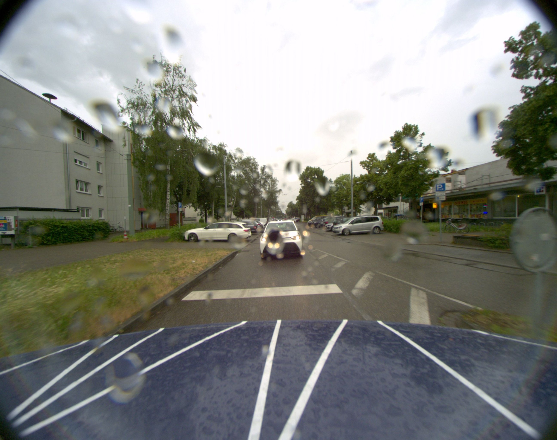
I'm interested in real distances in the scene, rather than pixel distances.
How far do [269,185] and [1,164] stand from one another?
153 ft

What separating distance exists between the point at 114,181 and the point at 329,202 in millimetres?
42626

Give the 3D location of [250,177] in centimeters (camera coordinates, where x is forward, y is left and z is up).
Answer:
(4356, 638, 982)

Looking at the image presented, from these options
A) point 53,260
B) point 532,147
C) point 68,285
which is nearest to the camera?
point 68,285

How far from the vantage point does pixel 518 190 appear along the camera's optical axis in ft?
55.6

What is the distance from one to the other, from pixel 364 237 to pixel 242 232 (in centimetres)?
964

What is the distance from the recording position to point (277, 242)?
290 inches

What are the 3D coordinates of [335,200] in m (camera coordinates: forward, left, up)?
(58.46, -16.57, 6.40)

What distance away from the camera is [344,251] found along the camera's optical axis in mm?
9811

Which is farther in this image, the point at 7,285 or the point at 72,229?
the point at 72,229

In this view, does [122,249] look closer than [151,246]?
Yes

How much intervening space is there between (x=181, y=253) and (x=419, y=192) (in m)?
22.0

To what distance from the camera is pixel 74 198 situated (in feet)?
60.6

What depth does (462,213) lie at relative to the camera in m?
22.8

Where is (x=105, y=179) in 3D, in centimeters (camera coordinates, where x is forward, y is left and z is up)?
(2318, 2061, 507)

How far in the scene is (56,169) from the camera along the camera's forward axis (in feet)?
56.9

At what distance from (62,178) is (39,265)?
48.8 ft

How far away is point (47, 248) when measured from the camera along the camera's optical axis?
11806 millimetres

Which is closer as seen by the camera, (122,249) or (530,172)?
(122,249)

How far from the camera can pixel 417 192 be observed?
65.0ft

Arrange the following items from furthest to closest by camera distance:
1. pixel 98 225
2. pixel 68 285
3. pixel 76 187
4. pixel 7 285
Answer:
pixel 76 187 > pixel 98 225 > pixel 7 285 > pixel 68 285

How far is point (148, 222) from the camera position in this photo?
93.8ft

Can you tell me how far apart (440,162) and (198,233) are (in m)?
23.0
